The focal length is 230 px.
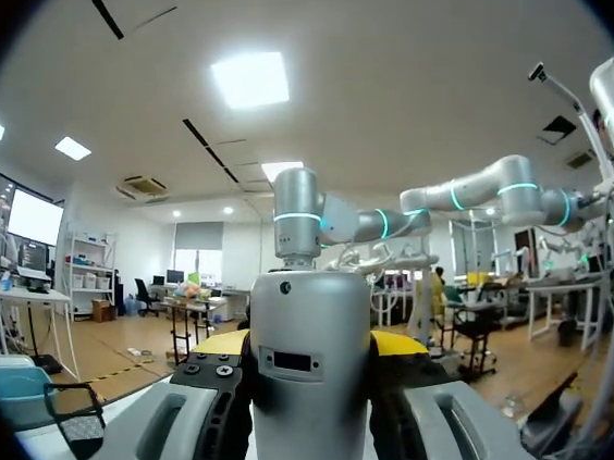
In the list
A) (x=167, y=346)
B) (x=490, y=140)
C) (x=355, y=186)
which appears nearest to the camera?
(x=490, y=140)

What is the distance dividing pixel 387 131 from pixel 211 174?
265.5cm

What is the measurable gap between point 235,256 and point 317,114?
391.6 centimetres

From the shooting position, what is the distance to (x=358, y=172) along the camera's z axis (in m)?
3.444

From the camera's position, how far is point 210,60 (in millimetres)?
1380

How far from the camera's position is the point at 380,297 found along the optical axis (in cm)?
461.9

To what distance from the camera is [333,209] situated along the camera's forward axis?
1.684 feet

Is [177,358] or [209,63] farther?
[177,358]

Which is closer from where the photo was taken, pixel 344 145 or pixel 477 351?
pixel 477 351

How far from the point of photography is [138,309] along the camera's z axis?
3.914 meters

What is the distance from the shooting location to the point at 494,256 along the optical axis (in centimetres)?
384.4

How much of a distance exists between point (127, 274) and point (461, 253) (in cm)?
794.5

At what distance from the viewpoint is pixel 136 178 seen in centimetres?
317.1

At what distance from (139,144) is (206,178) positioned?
138.4 cm

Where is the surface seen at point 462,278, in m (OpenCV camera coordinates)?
(3.833, 1.203, 4.684)

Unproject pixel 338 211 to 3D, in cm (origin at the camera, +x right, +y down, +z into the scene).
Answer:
(7.0, -4.2, 51.8)

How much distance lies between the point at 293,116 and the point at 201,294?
2062 mm

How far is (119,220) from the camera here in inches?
152.29

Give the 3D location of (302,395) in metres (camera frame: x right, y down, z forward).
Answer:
(-0.002, 0.060, 0.068)

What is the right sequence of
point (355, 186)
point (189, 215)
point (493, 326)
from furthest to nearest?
point (189, 215) > point (355, 186) > point (493, 326)

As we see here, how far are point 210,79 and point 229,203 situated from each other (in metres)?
3.094

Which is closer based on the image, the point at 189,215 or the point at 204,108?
the point at 204,108

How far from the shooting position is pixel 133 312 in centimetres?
372.5
